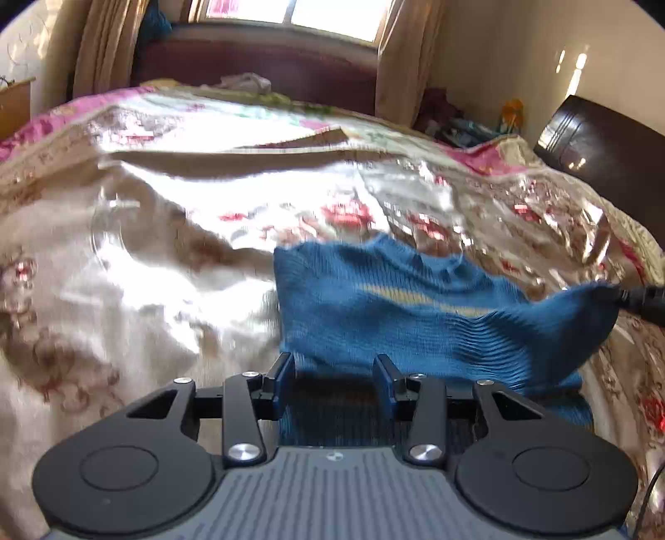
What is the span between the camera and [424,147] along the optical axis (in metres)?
0.919

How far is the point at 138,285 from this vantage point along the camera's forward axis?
0.707 feet

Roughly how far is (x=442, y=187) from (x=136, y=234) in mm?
583

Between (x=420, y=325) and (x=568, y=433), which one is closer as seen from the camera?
(x=568, y=433)

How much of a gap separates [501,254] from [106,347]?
1.706 ft

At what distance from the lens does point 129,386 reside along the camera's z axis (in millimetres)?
156

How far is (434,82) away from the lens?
5.282 ft

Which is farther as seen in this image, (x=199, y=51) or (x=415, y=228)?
(x=199, y=51)

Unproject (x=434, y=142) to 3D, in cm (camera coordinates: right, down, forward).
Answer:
(38.4, -55.7, 104.6)

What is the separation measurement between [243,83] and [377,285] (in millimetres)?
1553

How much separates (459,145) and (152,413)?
164.6 centimetres

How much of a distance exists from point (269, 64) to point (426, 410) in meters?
2.038

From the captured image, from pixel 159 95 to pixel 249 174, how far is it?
0.733 meters

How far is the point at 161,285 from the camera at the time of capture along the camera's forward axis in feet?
0.741

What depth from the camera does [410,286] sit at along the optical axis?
30.1 centimetres

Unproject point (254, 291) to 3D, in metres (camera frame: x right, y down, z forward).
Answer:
(-0.066, 0.002, 0.255)

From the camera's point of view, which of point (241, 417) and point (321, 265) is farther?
point (321, 265)

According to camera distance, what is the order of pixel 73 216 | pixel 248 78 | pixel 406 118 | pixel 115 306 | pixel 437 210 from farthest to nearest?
1. pixel 406 118
2. pixel 248 78
3. pixel 437 210
4. pixel 73 216
5. pixel 115 306

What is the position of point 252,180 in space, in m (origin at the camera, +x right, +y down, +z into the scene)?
(-0.116, -0.153, 0.411)

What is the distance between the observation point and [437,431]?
0.067 meters

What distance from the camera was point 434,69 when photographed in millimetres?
1556

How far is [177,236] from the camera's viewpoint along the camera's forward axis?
26.9cm

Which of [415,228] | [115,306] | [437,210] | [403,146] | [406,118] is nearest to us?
[115,306]
